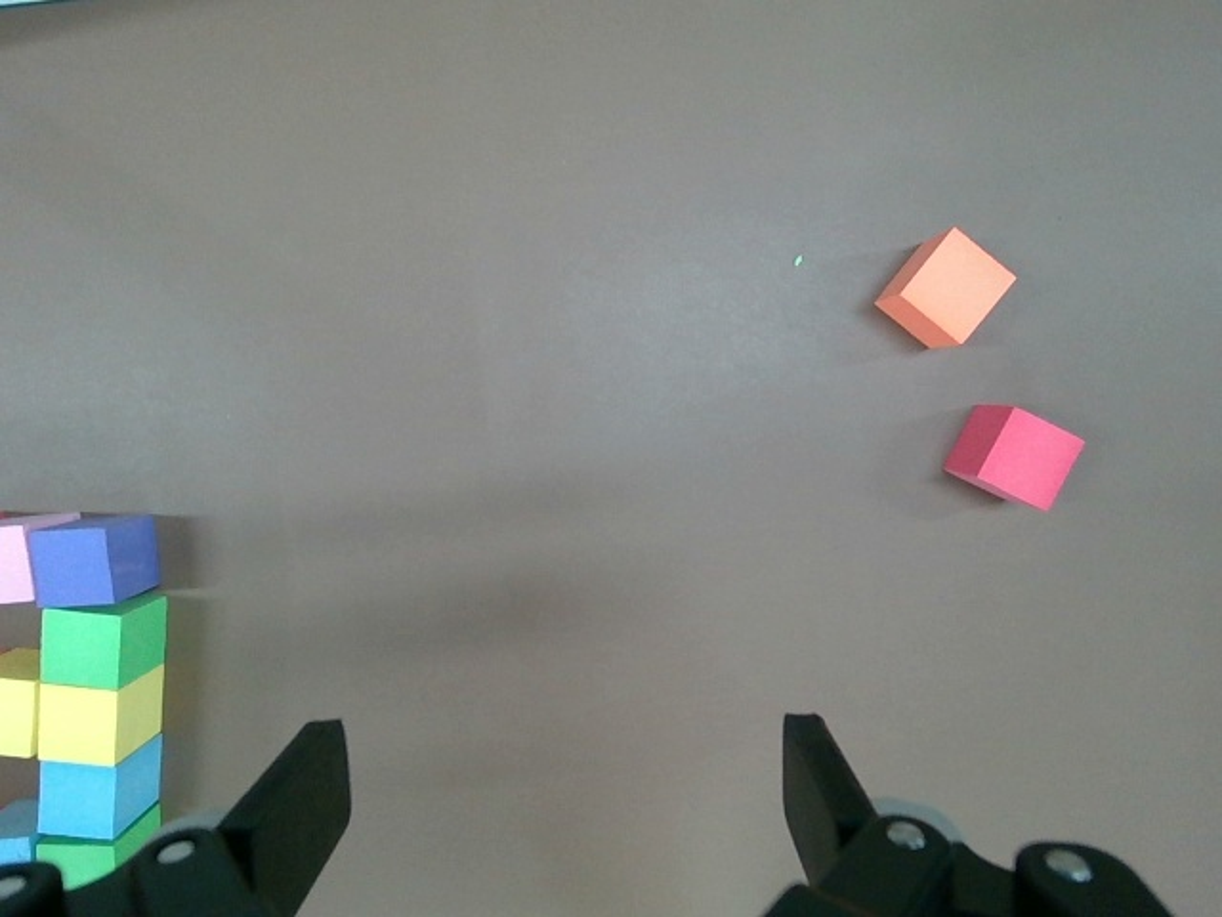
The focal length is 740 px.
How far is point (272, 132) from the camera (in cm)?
58.3
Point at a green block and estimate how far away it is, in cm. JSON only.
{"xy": [96, 648], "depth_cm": 55.5}
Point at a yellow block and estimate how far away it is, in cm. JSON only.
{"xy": [86, 725], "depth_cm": 56.0}
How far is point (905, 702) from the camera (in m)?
0.63
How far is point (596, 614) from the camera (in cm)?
62.1
